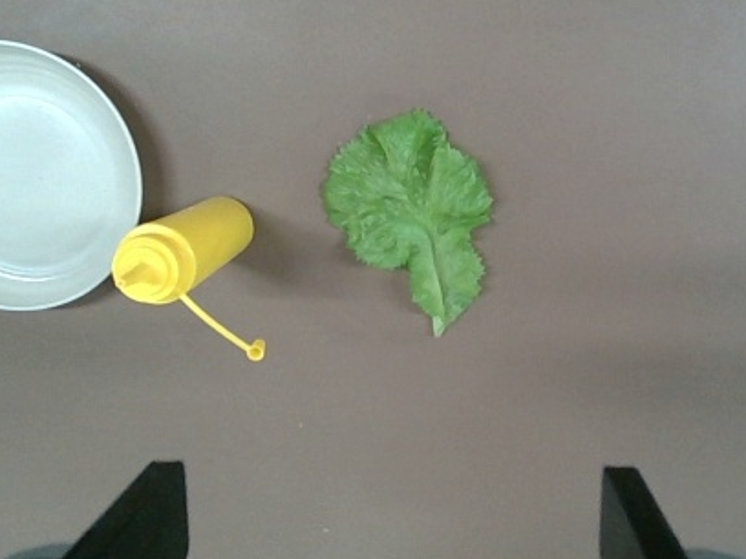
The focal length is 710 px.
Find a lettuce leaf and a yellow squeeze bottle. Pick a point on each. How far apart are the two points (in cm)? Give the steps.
Lettuce leaf: at (408, 196), depth ≈ 52.6 cm
Yellow squeeze bottle: at (176, 251), depth ≈ 40.2 cm
Gap in the image plane ≈ 13.1 cm
Depth gap = 52.6 − 40.2 = 12.4 cm
Distance = √(gap in the image plane² + depth gap²) = √(13.1² + 12.4²) = 18.0 cm
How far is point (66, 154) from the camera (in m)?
0.531
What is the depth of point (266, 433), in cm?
57.8
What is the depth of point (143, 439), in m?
0.578
